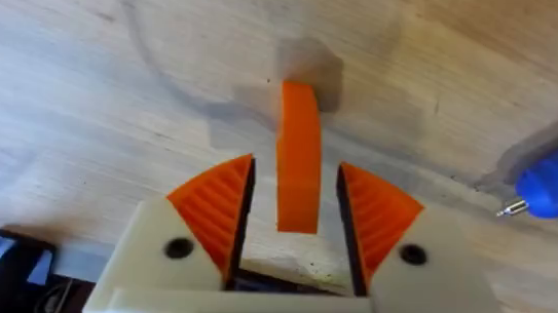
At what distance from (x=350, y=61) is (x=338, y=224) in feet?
0.446

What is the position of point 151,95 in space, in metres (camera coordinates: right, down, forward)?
(-0.078, -0.037, 0.233)

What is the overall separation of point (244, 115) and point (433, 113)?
123 millimetres

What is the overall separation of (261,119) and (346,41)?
0.234 feet

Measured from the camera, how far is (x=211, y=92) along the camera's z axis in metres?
0.232

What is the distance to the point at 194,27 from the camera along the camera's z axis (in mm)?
209

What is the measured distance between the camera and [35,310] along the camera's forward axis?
327mm

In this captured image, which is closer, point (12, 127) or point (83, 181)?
point (12, 127)

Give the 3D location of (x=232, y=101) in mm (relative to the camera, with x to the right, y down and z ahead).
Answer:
(-29, -35, 235)

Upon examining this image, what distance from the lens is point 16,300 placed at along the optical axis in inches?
11.41

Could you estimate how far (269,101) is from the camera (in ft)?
0.773

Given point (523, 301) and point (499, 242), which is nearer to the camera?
point (499, 242)

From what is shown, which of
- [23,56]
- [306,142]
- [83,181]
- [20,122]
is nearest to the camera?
[306,142]

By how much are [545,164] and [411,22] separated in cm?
13.3

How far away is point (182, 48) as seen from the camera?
8.49 inches

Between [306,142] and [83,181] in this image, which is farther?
[83,181]

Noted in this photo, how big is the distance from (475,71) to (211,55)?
0.159 m

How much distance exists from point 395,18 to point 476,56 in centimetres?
5.7

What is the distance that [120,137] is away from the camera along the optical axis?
0.250 m

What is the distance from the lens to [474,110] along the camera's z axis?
0.794 feet

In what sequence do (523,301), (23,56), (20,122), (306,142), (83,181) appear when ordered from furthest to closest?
(523,301) → (83,181) → (20,122) → (23,56) → (306,142)

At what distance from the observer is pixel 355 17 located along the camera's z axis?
207 mm

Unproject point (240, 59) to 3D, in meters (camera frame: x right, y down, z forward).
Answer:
(-0.022, -0.057, 0.220)
